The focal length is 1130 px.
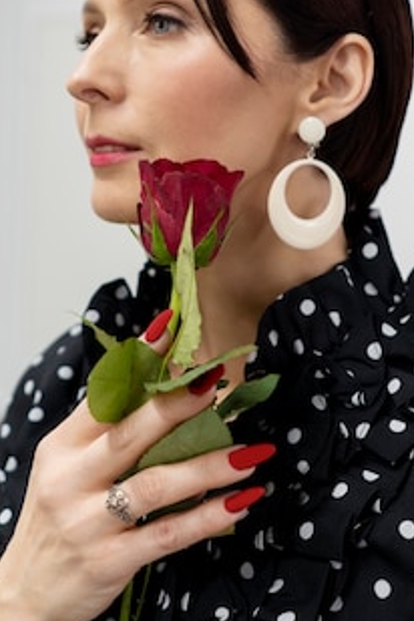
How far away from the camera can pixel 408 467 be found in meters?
0.80

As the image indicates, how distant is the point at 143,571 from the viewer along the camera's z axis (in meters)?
0.76

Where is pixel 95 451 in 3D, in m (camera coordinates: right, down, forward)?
(-0.06, 0.08, 0.66)

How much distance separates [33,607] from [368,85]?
17.3 inches

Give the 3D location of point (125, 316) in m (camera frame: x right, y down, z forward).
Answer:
(-0.07, 0.00, 0.94)

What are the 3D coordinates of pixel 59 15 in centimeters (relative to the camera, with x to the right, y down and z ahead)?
(-71, -142, 533)

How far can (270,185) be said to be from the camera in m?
0.86

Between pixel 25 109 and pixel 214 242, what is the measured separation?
506 cm

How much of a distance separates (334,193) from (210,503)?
0.75 feet

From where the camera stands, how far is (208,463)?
64 cm

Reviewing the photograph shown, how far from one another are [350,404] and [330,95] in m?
0.23

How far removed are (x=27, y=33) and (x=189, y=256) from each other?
5096 mm

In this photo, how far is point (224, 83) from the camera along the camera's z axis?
787 mm

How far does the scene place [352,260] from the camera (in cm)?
86

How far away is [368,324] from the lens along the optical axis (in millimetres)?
828

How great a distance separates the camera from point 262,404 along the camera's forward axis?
82 cm

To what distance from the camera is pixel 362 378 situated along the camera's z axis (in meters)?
0.81

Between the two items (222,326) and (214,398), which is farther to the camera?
(222,326)

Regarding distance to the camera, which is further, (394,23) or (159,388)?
(394,23)

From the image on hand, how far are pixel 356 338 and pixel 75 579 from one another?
0.27m

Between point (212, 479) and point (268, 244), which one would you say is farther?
point (268, 244)
